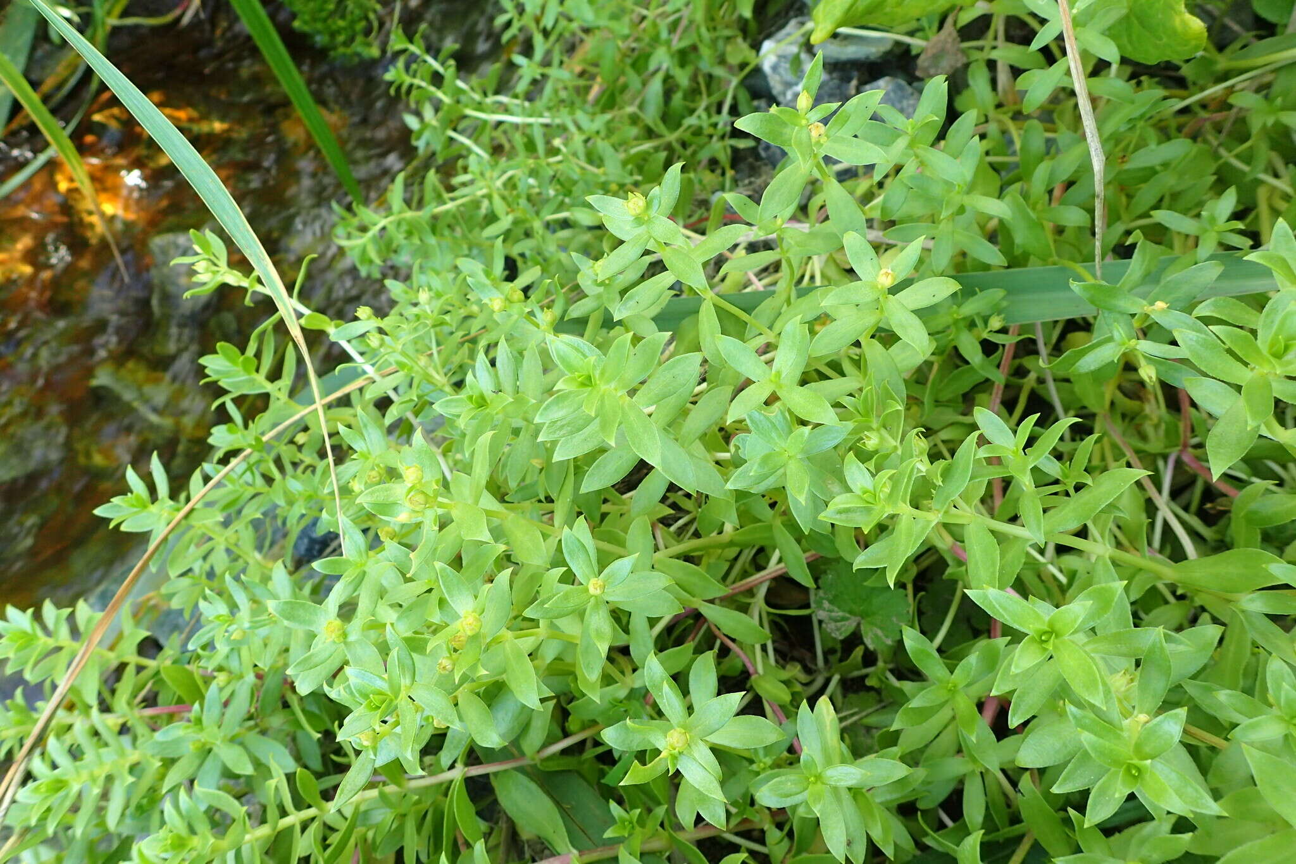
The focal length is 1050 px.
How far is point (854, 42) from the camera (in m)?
0.336
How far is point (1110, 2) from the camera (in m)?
0.232
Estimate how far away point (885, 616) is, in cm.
24.8
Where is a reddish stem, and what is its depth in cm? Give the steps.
Position in the image: (995, 407)
Opposite edges: (995, 511), (1010, 326)
Apparent span = √((1010 - 995)² + (511 - 326)²) = 186 px
Physical span ≈ 4.5 cm
Distance = focal length · physical span / apparent span = 1050 · 4.5 / 186 = 25.4 cm
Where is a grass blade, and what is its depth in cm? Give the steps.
Position in the image: (1021, 289)
Opposite edges: (654, 320), (1271, 279)
Apparent span = √((1271 - 654)² + (320 - 279)²) = 618 px
Physical span ≈ 14.4 cm
Distance = focal length · physical span / apparent span = 1050 · 14.4 / 618 = 24.5 cm
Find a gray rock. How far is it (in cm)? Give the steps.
Position in the image: (786, 61)
Opposite edges: (780, 104), (791, 19)
Apparent span = √((791 - 780)² + (104 - 19)²) = 86 px
Physical span ≈ 2.8 cm
Distance = focal length · physical span / apparent span = 1050 · 2.8 / 86 = 34.2 cm
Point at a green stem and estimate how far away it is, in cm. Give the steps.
Position in the image: (405, 788)
Opposite edges: (210, 850), (599, 730)
Apparent span = √((599 - 210)² + (850 - 730)²) = 407 px
Physical span ≈ 9.3 cm
Distance = focal length · physical span / apparent span = 1050 · 9.3 / 407 = 24.0 cm
